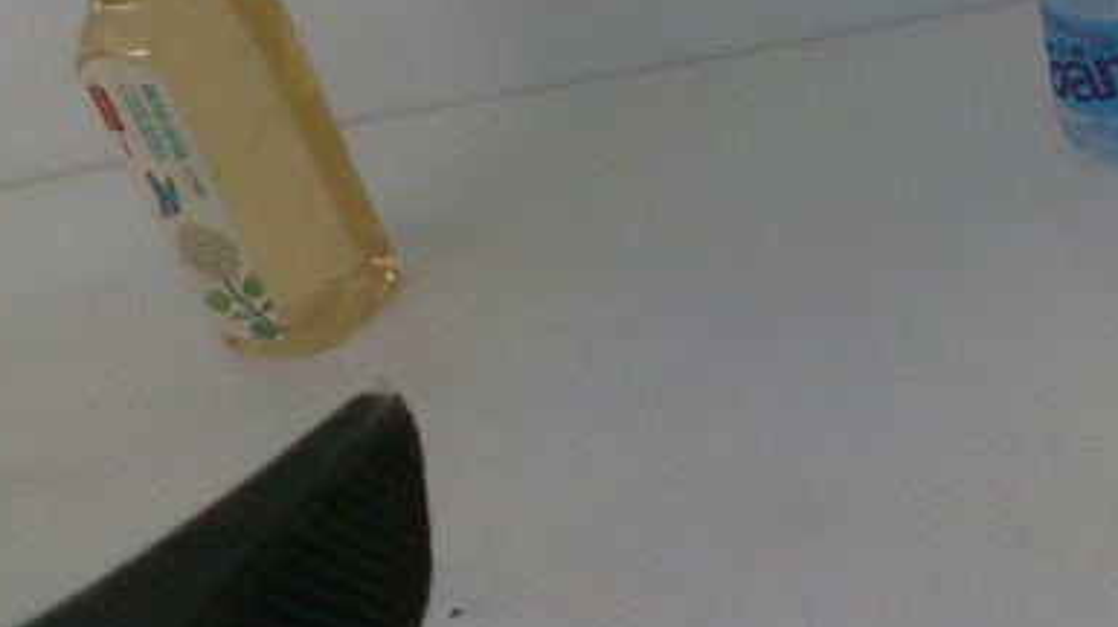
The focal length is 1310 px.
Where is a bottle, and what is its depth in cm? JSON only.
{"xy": [196, 79], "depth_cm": 43.9}
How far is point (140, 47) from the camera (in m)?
0.433
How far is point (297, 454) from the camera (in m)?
0.103
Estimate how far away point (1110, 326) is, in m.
0.391
